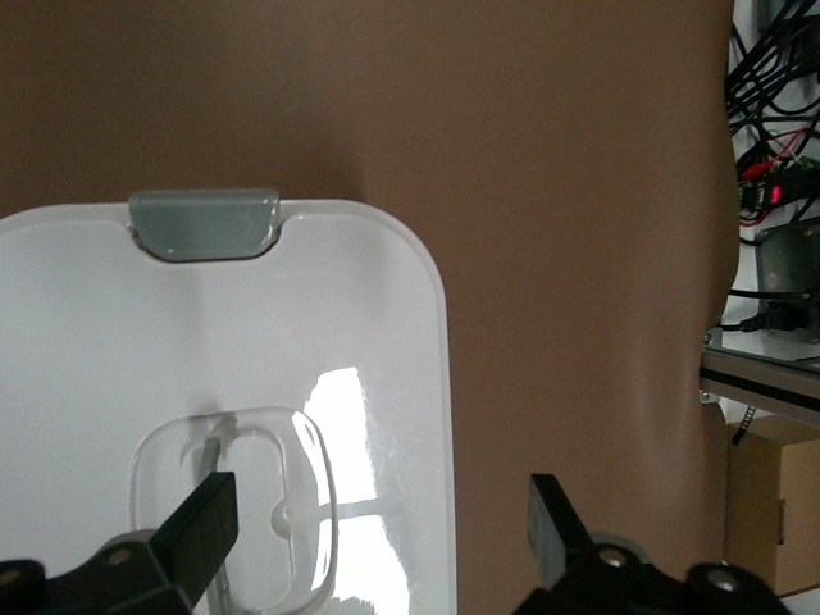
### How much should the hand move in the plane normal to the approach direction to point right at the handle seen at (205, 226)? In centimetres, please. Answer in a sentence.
You'd move 8.4 cm to the left and 9.6 cm up.

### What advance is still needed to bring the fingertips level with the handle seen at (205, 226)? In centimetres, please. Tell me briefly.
Approximately 6.9 cm.

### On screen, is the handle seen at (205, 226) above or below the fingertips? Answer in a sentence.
The handle seen at (205, 226) appears above the fingertips in the frame.

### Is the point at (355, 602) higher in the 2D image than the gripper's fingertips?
No.

